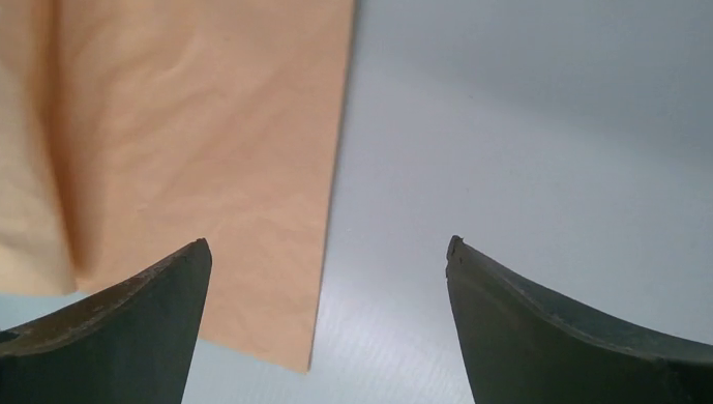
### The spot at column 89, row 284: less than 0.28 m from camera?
no

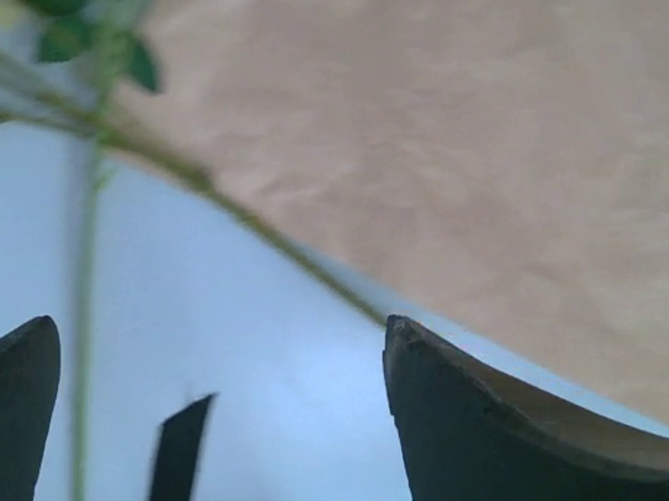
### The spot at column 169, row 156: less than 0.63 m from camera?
yes

